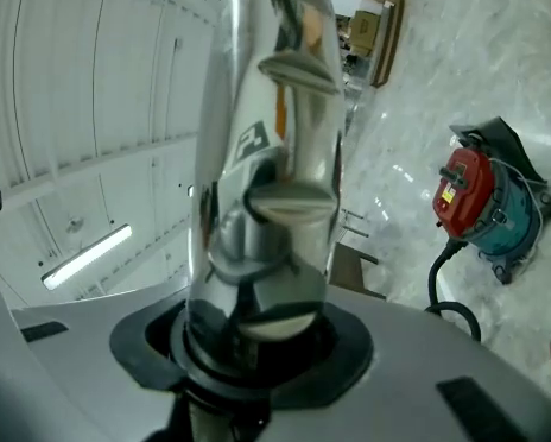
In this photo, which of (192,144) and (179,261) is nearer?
(192,144)

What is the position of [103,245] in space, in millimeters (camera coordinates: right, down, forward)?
(-1779, 341, 1417)

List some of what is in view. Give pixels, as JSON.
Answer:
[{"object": "chrome wand", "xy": [270, 64]}]

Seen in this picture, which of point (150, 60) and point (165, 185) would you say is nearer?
point (150, 60)

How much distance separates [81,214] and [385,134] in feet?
12.81

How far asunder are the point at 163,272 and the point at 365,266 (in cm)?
382.4

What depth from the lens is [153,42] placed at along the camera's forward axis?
1.05 meters

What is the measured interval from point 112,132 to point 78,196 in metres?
0.76

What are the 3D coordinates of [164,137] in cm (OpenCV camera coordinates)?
(-148.1, -110.7, 196.4)

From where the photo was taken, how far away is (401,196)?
59.91 inches

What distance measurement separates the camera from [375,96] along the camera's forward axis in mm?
2974

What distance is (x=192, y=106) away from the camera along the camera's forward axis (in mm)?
2180

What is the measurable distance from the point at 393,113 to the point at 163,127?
314.8 cm

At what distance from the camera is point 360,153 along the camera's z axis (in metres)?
3.23

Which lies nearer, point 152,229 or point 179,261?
point 152,229

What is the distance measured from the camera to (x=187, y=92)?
1915 mm

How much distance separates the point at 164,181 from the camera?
93.73 inches

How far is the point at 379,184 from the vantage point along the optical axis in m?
2.08
